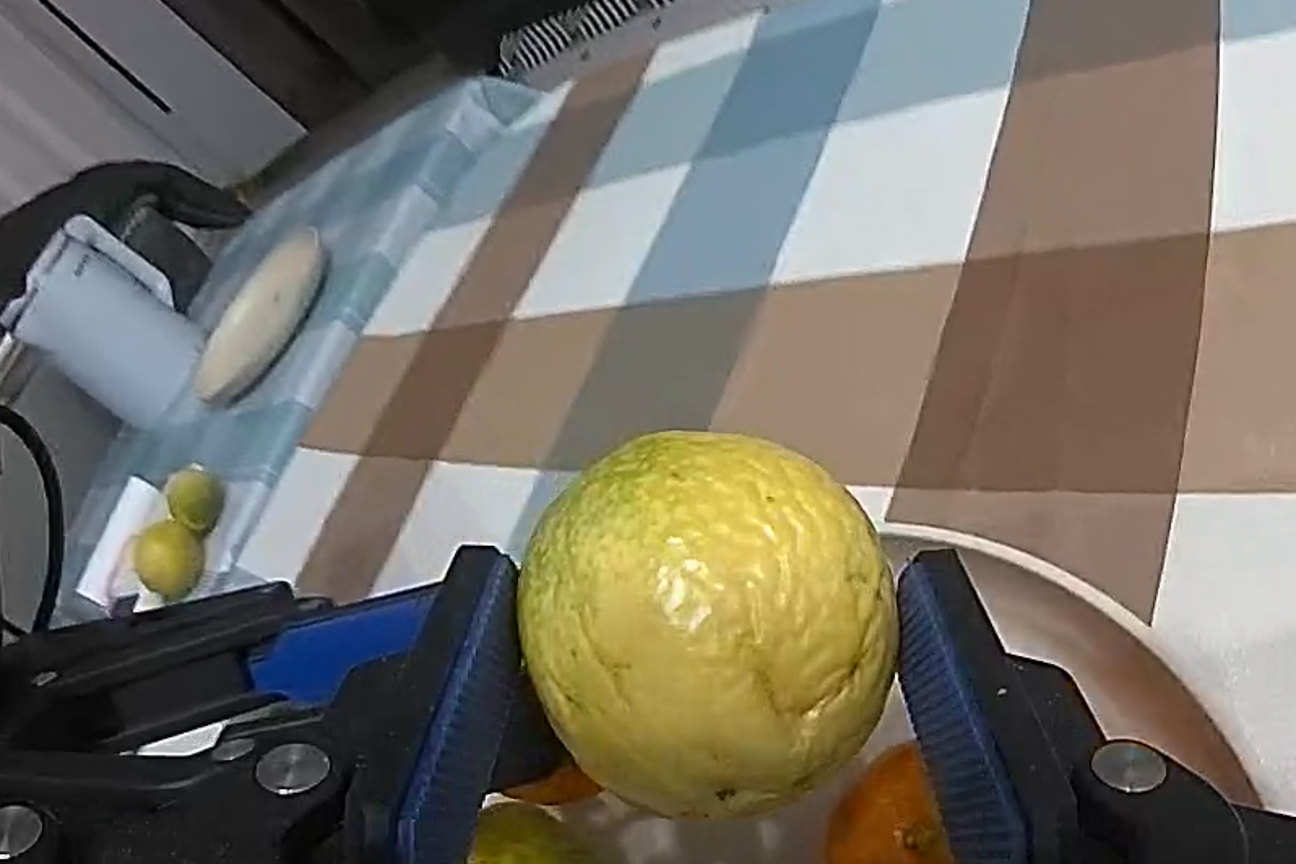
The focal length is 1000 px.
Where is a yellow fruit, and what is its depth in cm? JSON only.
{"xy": [708, 591], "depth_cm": 10.7}
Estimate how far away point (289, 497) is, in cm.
43.4
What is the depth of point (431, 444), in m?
0.38
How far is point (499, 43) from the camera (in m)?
2.33
